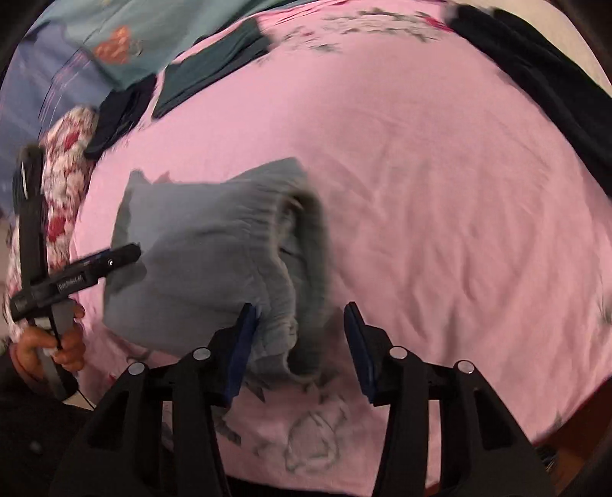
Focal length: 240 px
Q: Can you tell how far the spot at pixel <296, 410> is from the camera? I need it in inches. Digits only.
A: 4.5
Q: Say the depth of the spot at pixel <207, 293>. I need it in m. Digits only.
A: 0.127
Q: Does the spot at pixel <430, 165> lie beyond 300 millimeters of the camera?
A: no
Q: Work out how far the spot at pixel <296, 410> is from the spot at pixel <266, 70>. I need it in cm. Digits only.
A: 39.2
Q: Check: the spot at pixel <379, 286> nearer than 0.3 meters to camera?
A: yes
